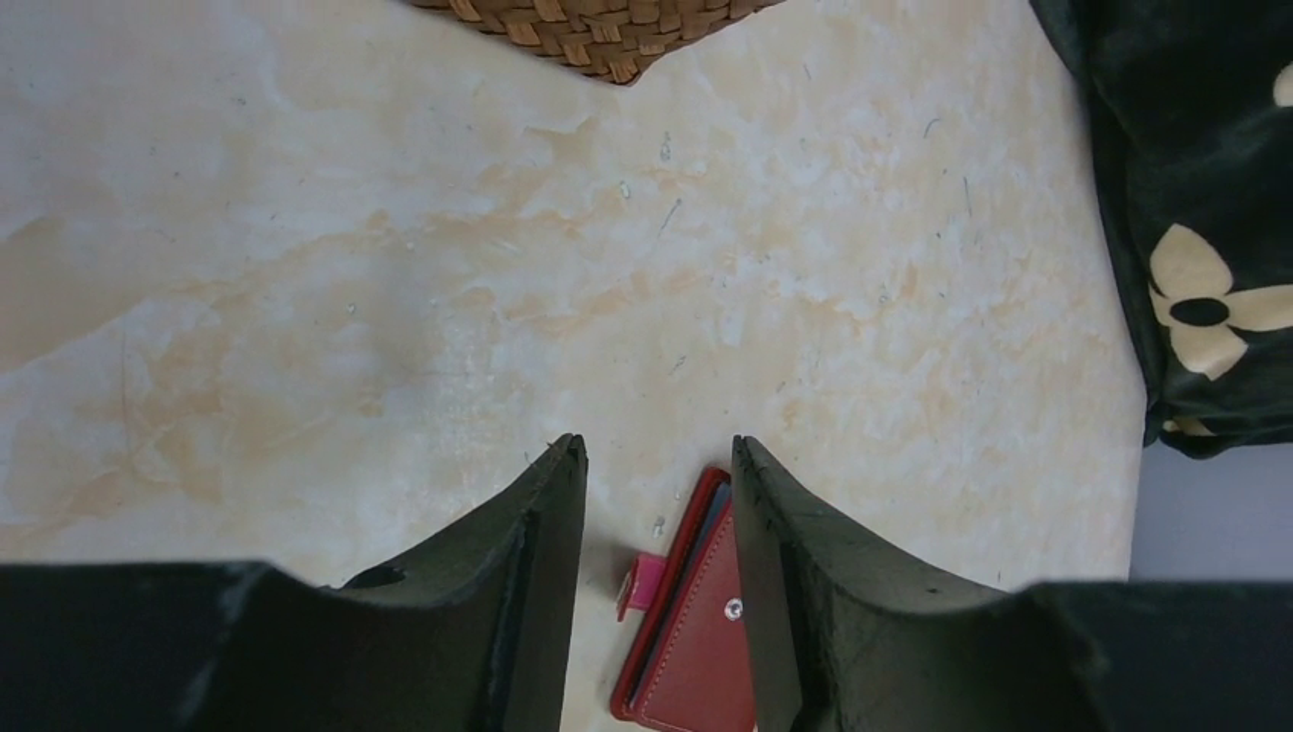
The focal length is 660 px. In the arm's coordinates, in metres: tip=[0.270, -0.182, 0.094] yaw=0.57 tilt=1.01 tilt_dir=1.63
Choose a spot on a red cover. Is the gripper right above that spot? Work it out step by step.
Red cover: pixel (685, 687)
Spot straight below the gripper: (503, 418)
Error right in the image ≈ 0.071 m
Error up in the image ≈ -0.110 m
Image right, in the arm's axes = (cos(yaw), sin(yaw)) = (cos(0.57), sin(0.57)) = (0.842, 0.540)
Image up, in the arm's axes = (-sin(yaw), cos(yaw)) = (-0.540, 0.842)
Move = error right × image right + error up × image up = 0.071 × (0.842, 0.540) + (-0.110) × (-0.540, 0.842) = (0.119, -0.054) m
Target = tip + move = (0.270, -0.182) + (0.119, -0.054) = (0.389, -0.236) m
Length of the move = √(0.119² + (-0.054)²) = 0.131 m
Lined up (within 0.02 m)? 0.131 ≥ 0.02, so no
